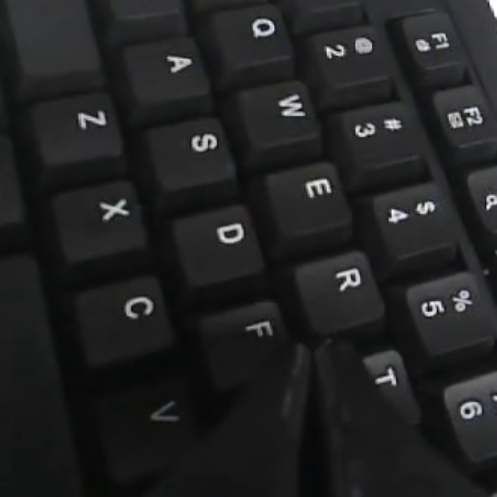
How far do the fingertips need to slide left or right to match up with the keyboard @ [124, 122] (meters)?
0.035 to the left
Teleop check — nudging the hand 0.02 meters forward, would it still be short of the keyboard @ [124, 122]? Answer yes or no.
Yes.
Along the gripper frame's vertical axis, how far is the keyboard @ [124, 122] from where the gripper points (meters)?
0.042 up
